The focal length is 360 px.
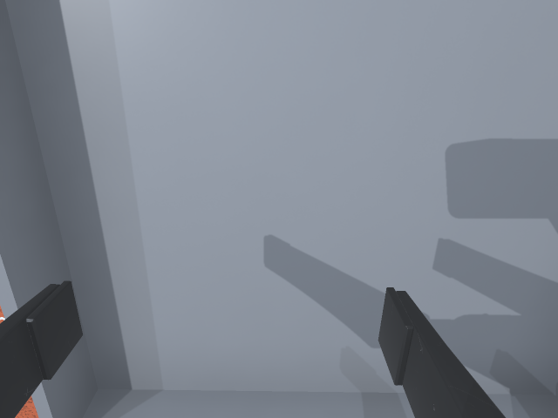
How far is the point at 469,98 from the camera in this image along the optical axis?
0.142 metres

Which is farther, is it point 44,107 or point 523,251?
point 523,251

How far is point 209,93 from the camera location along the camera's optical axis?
0.140 metres

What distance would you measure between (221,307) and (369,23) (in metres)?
0.142

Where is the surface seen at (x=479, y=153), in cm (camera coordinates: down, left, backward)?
(-2.3, -8.4, -15.0)

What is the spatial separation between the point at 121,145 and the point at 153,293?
7.4cm

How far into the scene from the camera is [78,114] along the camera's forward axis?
0.468ft

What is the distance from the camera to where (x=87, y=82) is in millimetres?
138

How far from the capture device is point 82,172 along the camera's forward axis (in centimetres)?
15.2

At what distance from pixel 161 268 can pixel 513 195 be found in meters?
0.163

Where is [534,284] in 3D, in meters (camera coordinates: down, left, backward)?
(0.037, -0.125, -0.176)

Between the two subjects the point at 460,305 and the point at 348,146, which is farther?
the point at 460,305

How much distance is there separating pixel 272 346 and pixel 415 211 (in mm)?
101

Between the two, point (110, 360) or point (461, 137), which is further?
point (110, 360)

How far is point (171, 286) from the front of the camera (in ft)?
0.575

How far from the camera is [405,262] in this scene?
0.171 metres

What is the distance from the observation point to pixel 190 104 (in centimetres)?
14.2
